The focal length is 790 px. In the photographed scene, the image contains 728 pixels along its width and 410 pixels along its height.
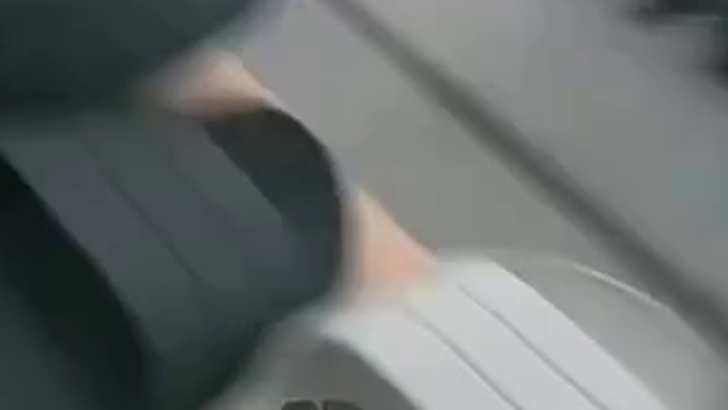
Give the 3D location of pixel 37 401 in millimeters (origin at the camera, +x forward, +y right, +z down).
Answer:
(187, -83, 50)

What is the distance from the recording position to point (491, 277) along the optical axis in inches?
9.23

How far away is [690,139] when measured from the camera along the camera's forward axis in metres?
2.345

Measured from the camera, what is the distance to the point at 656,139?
7.530 feet

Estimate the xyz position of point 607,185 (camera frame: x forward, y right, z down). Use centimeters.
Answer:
(209.3, 59.7, -4.1)

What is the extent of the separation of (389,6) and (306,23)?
0.293m

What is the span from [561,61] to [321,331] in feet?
7.660

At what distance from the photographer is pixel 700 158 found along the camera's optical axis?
2.296 meters

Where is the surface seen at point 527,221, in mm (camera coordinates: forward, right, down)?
(1903, 369, 45)

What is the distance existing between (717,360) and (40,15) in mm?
1829

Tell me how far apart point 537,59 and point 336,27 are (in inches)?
23.60

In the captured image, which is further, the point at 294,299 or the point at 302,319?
the point at 294,299

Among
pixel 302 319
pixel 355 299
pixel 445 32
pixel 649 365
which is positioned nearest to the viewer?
pixel 302 319

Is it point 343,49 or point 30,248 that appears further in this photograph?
point 343,49

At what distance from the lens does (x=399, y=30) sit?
227.1 cm

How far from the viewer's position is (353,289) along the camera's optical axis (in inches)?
8.93

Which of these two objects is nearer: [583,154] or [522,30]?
[583,154]

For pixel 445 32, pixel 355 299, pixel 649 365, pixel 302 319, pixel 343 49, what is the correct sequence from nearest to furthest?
pixel 302 319
pixel 355 299
pixel 649 365
pixel 343 49
pixel 445 32

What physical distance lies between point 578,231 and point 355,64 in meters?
0.697

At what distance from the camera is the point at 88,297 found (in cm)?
19.9

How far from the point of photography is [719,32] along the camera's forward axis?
2.614 m

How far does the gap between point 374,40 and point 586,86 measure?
0.620 meters

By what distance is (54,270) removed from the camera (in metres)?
0.203
